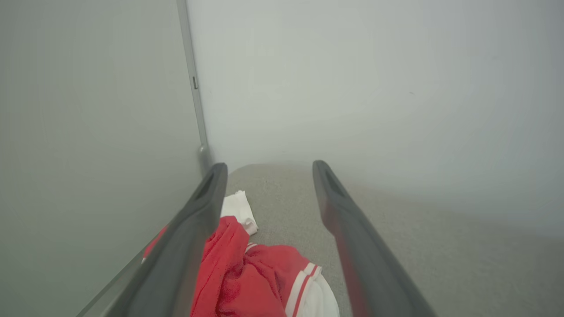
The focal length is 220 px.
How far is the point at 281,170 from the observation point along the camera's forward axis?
484mm

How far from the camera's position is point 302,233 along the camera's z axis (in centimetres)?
32.3

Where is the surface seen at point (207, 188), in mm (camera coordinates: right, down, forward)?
(-30, 15, 87)

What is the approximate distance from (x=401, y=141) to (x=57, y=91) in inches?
27.69

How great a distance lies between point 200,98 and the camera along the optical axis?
0.686 m

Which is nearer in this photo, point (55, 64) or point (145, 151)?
point (55, 64)

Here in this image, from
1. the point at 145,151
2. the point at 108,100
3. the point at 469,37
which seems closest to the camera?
the point at 469,37

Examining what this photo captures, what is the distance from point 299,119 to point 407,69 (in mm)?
270

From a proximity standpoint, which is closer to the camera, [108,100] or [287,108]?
[108,100]

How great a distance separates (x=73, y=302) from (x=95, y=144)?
0.349 meters

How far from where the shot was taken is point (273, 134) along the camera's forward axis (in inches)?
25.14

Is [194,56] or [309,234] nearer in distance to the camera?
[309,234]

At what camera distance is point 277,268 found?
0.788 ft

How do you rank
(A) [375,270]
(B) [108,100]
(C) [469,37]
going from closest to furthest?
(A) [375,270] < (C) [469,37] < (B) [108,100]

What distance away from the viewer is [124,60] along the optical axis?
46.0 centimetres

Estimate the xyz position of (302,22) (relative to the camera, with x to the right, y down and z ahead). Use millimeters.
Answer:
(49, -290, 475)

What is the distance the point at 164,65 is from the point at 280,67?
30.0 cm

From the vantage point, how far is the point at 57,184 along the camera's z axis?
383 millimetres

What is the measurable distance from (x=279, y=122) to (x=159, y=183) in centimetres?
38.5

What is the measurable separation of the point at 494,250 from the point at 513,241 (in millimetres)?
63

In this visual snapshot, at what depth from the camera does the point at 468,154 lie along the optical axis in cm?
46.1

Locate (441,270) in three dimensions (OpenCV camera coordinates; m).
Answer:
(0.217, 0.161, 0.278)

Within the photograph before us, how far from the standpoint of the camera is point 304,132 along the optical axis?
23.47 inches
